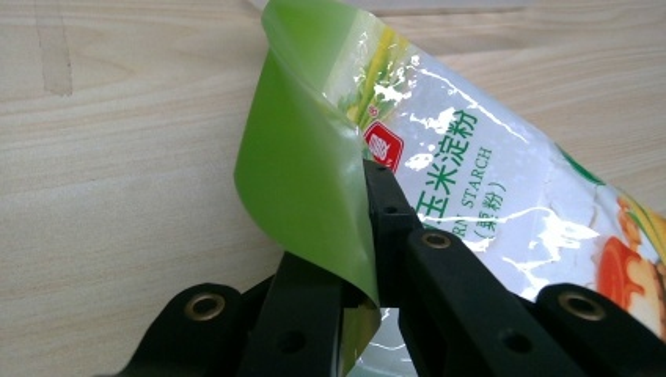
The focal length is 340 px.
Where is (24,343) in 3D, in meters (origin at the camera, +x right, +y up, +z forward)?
(-0.098, -0.049, 0.108)

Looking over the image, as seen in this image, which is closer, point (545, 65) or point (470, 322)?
point (470, 322)

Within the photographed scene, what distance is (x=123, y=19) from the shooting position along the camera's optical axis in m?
0.16

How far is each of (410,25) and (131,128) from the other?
0.17 m

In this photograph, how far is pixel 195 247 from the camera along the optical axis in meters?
0.13

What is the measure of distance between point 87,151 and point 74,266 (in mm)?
44

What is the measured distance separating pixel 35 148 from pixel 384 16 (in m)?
0.18

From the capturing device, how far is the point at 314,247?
7.4cm

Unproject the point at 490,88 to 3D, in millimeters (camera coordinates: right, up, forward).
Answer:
(97, 61, 209)

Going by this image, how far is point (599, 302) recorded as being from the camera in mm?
60

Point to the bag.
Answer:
(479, 181)

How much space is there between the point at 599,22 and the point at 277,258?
31.7cm

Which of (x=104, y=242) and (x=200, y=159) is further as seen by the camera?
(x=200, y=159)

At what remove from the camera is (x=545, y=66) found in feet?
0.76

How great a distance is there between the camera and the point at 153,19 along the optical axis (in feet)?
0.52

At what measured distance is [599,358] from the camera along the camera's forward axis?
0.05 metres

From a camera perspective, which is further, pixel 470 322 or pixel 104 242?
pixel 104 242

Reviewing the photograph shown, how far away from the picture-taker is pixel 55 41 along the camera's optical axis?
0.14 meters
